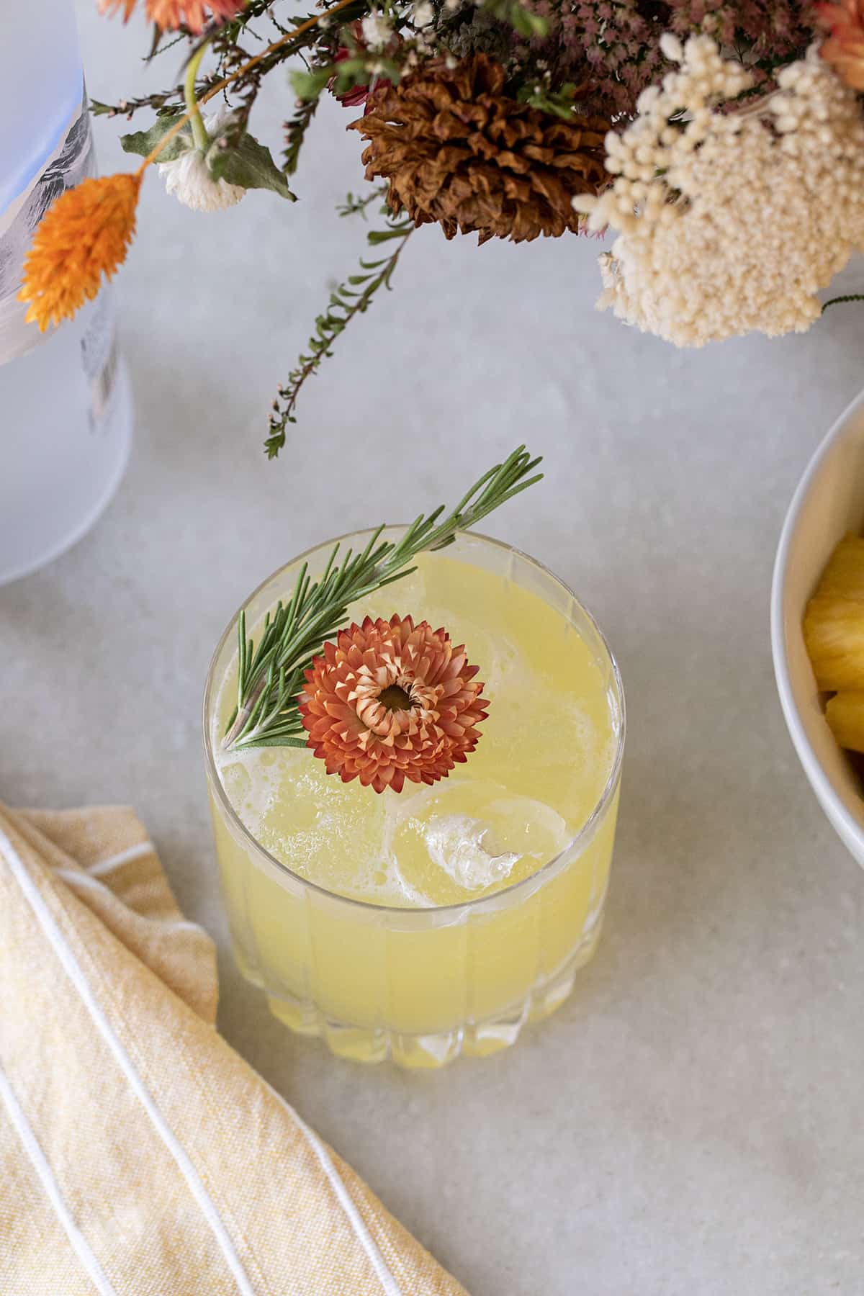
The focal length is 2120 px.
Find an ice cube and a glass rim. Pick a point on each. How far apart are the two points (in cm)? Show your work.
Ice cube: at (468, 852), depth ≈ 42.4 cm
Glass rim: at (420, 907), depth ≈ 42.2 cm
Gap across the image ≈ 1.4 cm
Depth gap = 42.4 − 42.2 = 0.2 cm
Distance = √(gap across the image² + depth gap²) = √(1.4² + 0.2²) = 1.4 cm
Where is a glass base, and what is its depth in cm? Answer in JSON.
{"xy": [442, 1041], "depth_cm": 47.4}
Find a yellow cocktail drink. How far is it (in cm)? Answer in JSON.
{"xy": [446, 849], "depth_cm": 42.6}
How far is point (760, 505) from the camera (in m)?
0.538
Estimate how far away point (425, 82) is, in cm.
36.7
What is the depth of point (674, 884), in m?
0.498
